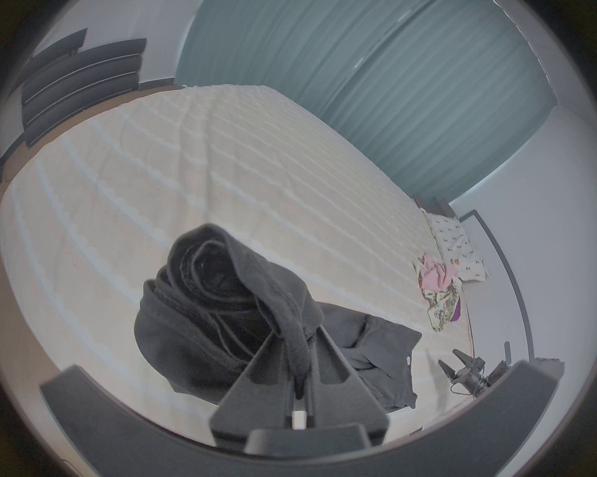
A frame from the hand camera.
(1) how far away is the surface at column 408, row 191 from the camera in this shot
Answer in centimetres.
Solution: 150.3 centimetres or so.
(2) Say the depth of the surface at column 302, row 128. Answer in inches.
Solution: 25.4 inches from the camera.
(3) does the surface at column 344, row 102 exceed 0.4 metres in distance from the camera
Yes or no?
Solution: yes
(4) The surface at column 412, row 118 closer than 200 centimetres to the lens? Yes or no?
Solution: yes
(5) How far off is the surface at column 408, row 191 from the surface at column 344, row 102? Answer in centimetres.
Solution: 111.8 centimetres or so.
